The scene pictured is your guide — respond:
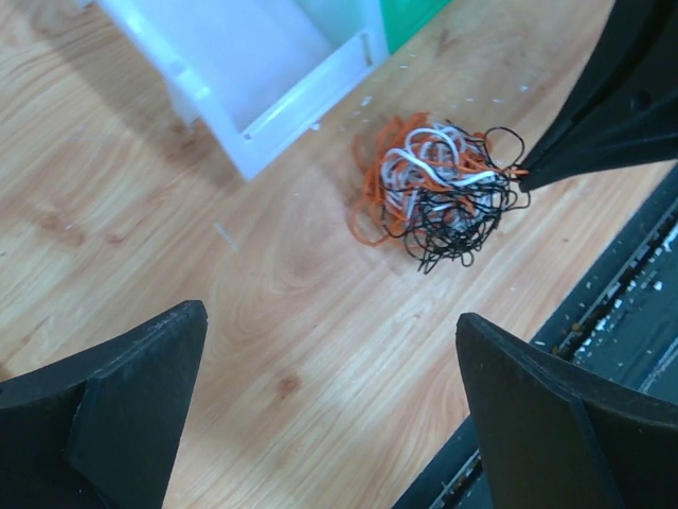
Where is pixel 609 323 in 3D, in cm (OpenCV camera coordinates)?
(21.6, 5.6, 36.6)

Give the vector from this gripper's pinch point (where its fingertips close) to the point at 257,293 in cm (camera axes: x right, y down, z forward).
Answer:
(-4.9, 0.5, 14.6)

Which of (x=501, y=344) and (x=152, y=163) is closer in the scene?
(x=501, y=344)

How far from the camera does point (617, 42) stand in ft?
0.63

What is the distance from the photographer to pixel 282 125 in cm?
26.1

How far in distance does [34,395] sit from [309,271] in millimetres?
234

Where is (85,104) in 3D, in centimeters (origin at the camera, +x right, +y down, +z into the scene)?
(-15.2, -9.0, 27.0)

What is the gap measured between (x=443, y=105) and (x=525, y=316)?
0.549 ft

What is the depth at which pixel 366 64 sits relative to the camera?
0.28 m

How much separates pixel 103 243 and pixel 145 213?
3.0cm

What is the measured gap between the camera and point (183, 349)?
12.9 cm

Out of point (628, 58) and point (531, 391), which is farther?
point (628, 58)

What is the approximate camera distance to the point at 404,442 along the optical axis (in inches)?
12.58

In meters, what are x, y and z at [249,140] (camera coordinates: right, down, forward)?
(-0.049, -0.062, 0.249)

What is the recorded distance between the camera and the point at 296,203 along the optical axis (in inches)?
11.87

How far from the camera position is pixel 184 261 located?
0.931 feet

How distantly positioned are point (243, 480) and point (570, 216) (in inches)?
11.98

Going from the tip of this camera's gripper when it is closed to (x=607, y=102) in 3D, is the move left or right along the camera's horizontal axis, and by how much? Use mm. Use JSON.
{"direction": "right", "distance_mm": 122}

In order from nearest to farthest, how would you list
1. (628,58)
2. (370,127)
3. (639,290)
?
(628,58)
(370,127)
(639,290)

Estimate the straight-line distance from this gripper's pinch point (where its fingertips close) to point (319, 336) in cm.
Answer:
16.0

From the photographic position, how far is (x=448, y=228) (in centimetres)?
29.5

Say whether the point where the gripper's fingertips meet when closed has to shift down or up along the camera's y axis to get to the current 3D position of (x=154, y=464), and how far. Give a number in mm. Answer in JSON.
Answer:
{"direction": "down", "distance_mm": 31}

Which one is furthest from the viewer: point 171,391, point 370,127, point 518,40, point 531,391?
point 518,40

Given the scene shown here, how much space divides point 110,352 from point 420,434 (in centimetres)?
27.0

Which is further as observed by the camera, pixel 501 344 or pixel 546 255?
pixel 546 255

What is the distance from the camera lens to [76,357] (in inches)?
3.76

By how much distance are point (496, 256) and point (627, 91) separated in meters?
0.16
